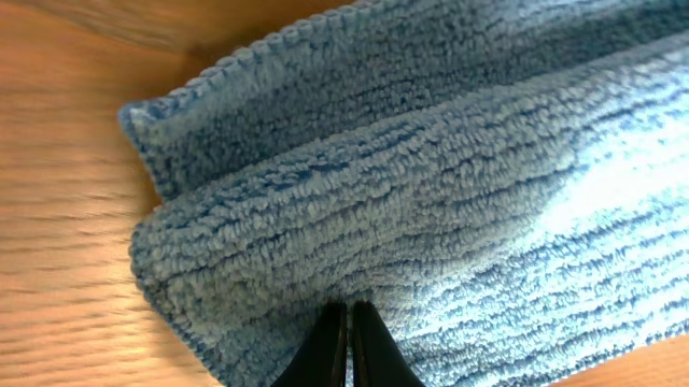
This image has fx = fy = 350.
So how far away from us is pixel x=153, y=73 in this picture? Give it in centimeters. Return JSON.
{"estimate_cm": 7.0}
So how far away from us is pixel x=53, y=36 in this picture? Give it in centimeters. Return JSON.
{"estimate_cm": 6.5}
So how far away from us is pixel x=425, y=205 in this picture? Give it in centimeters. Return JSON.
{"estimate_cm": 8.2}
So how far away from us is pixel x=124, y=362 in this picture? Give it in centimeters. Return JSON.
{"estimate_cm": 8.6}
So how far away from us is pixel x=258, y=171 in this picture? Give it in centimeters. Return JSON.
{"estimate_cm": 7.7}
So how far away from us is pixel x=31, y=306 in this picture? Give it in centimeters. Return JSON.
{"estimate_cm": 7.7}
How far is pixel x=327, y=128 from me, looking through this camera? Give it in centimeters. Return JSON.
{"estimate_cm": 8.1}
